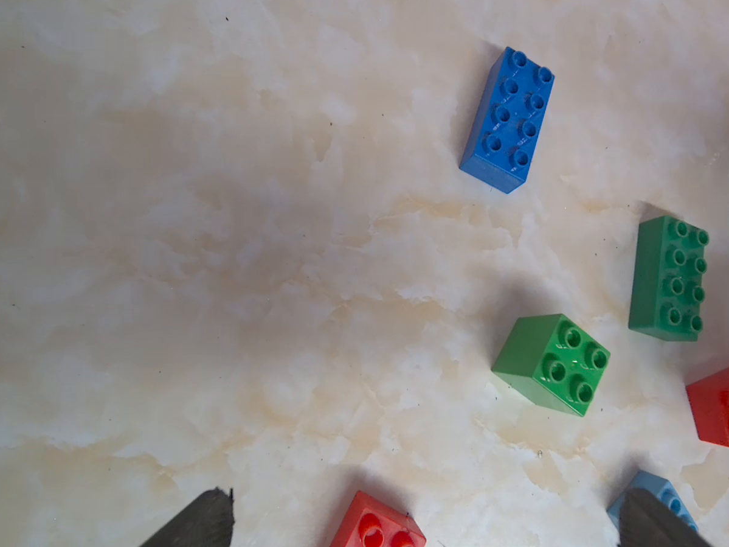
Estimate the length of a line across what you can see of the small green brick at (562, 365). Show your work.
Actual size ~ 4.6 cm
Edge pixels: (507, 338), (598, 383)
Size in pixels = sqrt((598 - 507)**2 + (383 - 338)**2) = 102 px
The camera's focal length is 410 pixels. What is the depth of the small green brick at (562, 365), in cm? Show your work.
Distance = focal length * actual size / size in pixels = 410 * 4.6 / 102 = 18.5 cm
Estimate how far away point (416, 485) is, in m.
0.192
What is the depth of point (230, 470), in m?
0.169
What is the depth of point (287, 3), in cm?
20.0
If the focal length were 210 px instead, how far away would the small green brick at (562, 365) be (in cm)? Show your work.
Distance = focal length * actual size / size in pixels = 210 * 4.6 / 102 = 9.5 cm
